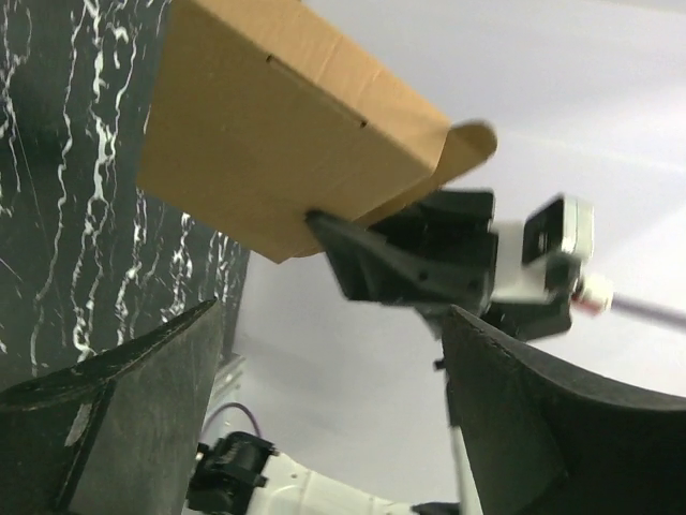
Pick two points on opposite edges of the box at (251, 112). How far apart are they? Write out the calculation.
Real span ≈ 15.3 cm
Edge pixels: (161, 63), (413, 200)
Apparent span = √((413 − 161)² + (200 − 63)²) = 287 px
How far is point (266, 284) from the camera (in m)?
0.788
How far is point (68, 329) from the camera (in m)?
0.338
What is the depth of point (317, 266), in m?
0.771
